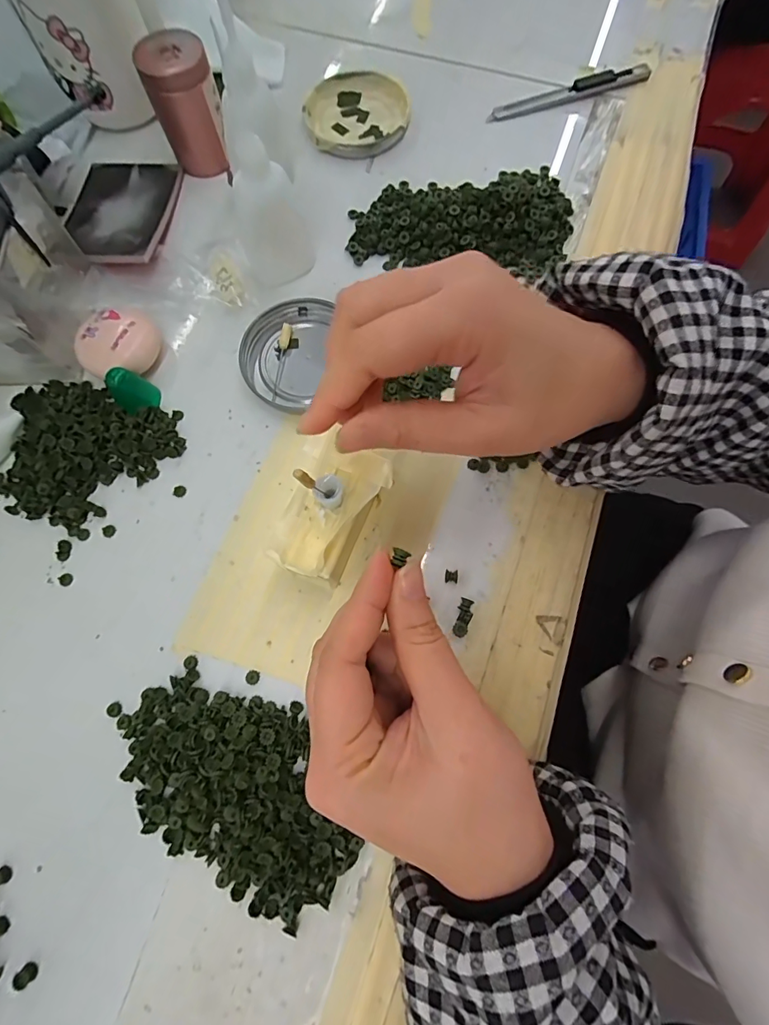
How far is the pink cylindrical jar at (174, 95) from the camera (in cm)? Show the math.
Edges: (161, 30), (209, 178)
Actual size ≈ 10.7 cm
Apparent size = √((209 - 161)² + (178 - 30)²) = 156 px
Focal length ≈ 450 px
Depth = focal length · actual size / apparent size = 450 · 10.7 / 156 = 30.9 cm
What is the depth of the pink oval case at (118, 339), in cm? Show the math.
Edges: (73, 345), (162, 345)
Actual size ≈ 5.5 cm
Apparent size = 162 - 73 = 89 px
Depth = focal length · actual size / apparent size = 450 · 5.5 / 89 = 27.8 cm
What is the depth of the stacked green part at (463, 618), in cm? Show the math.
Edges: (468, 598), (458, 638)
Actual size ≈ 2.2 cm
Apparent size = √((468 - 458)² + (638 - 598)²) = 41 px
Depth = focal length · actual size / apparent size = 450 · 2.2 / 41 = 24.1 cm
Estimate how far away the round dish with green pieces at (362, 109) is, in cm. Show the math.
Edges: (302, 115), (410, 115)
Actual size ≈ 8.3 cm
Apparent size = 410 - 302 = 108 px
Depth = focal length · actual size / apparent size = 450 · 8.3 / 108 = 34.6 cm
